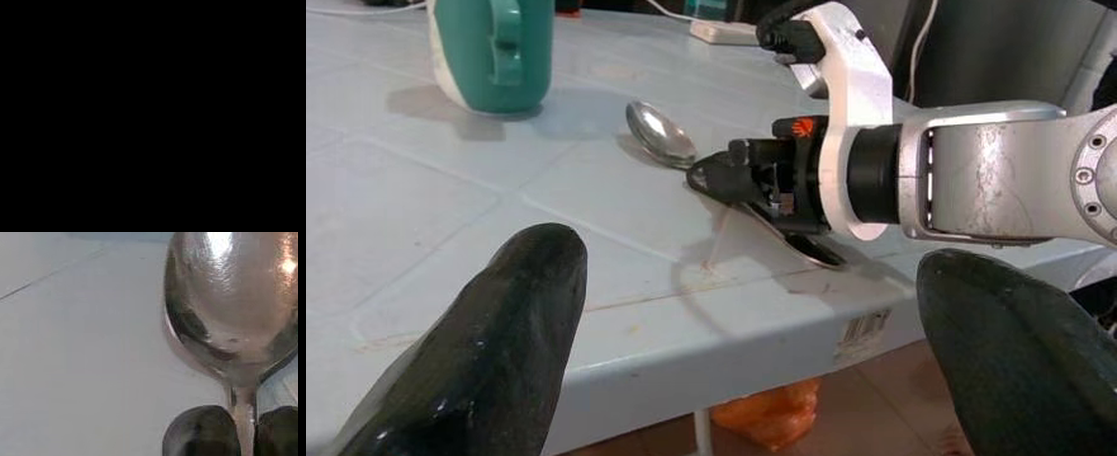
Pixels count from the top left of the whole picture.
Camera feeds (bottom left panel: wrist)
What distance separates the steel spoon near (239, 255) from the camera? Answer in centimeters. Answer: approx. 12.6 cm
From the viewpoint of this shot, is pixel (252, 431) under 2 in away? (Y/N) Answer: N
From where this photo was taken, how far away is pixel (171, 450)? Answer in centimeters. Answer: approx. 9.5 cm
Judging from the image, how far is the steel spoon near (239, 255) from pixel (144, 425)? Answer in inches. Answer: approx. 2.0 in
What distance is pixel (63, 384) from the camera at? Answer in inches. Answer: approx. 4.9 in
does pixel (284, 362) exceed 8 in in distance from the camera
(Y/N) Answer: N
